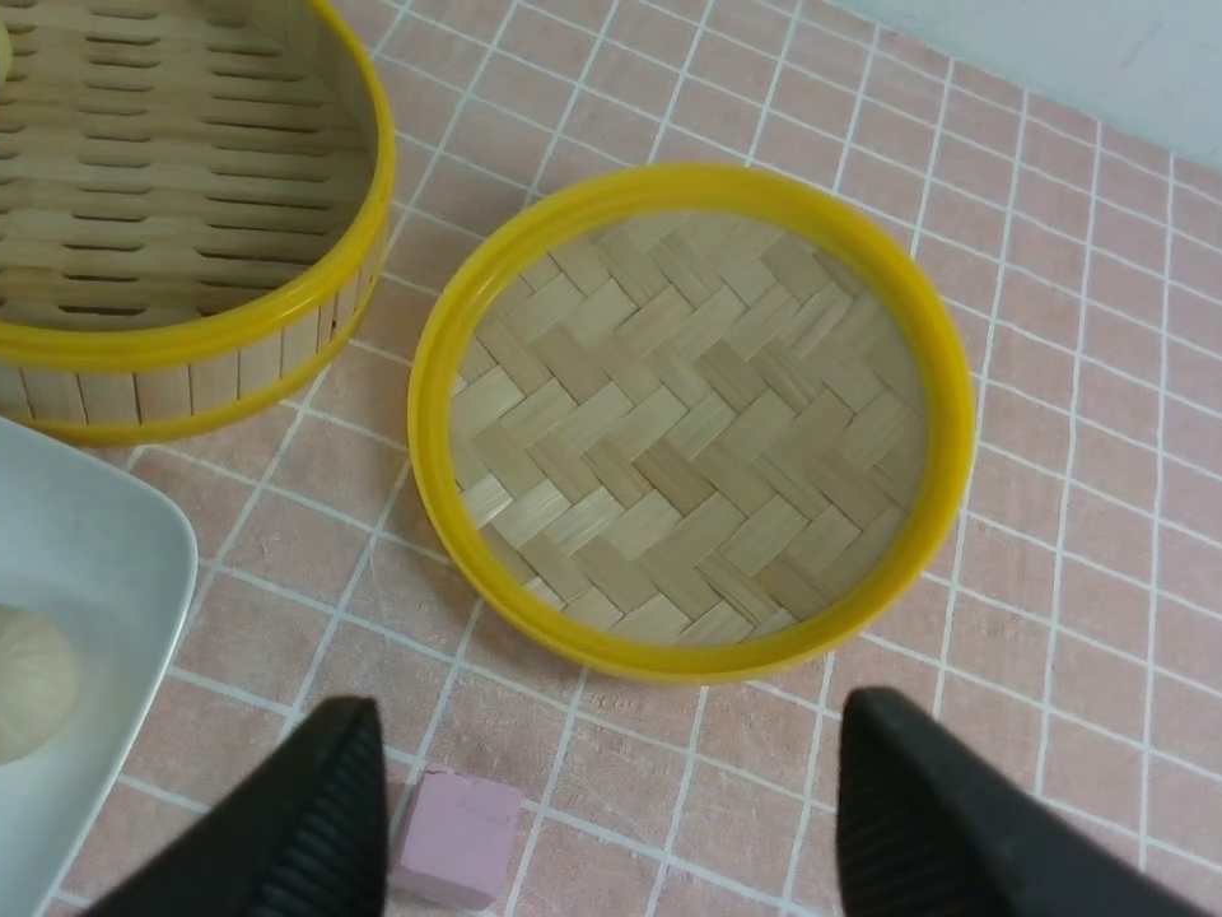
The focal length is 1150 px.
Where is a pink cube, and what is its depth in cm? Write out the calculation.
Location: (449, 870)
Edges: (405, 825), (510, 854)
Span in the image = √((510 − 405)² + (854 − 825)²) = 109 px
Actual span ≈ 3.5 cm
Depth = focal length × actual span ÷ span in the image = 1150 × 3.5 ÷ 109 = 36.9 cm
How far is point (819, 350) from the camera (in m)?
0.489
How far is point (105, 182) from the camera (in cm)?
47.7
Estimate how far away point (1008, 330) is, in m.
0.594
